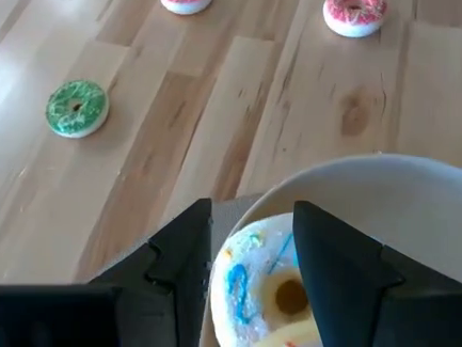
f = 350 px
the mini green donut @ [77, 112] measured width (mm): 49
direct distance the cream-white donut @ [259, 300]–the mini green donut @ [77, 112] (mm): 192
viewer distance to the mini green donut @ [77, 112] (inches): 10.2
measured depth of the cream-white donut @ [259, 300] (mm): 159
